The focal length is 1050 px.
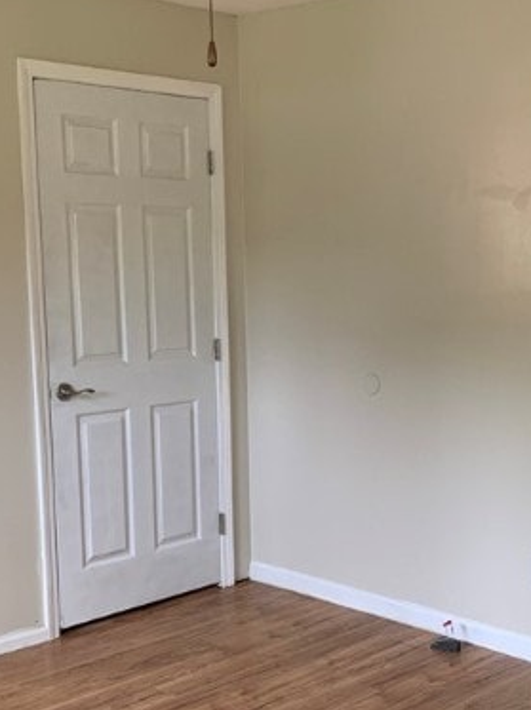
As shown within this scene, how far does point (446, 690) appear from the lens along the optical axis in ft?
11.2

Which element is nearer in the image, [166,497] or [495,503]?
[495,503]

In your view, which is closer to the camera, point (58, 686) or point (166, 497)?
point (58, 686)

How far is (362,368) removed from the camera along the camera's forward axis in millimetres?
4167

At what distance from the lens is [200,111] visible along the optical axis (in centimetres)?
444

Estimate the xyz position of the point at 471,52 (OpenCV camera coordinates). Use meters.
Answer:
(0.72, -1.05, 3.70)

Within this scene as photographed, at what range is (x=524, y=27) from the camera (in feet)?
11.6

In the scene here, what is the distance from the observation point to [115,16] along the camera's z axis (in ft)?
13.6

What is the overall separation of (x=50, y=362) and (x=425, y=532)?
5.11 feet

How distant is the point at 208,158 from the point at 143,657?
2039 millimetres

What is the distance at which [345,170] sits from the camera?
418 centimetres

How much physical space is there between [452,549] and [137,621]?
4.29ft

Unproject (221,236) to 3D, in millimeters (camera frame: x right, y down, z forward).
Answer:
(-180, -495, 4526)

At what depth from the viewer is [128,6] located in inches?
164

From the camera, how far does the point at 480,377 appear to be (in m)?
3.73

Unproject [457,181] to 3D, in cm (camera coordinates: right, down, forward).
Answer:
(69, -62, 377)

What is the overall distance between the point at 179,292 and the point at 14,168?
2.77 ft

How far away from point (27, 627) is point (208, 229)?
5.78 feet

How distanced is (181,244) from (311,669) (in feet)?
5.91

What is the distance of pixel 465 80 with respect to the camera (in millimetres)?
3729
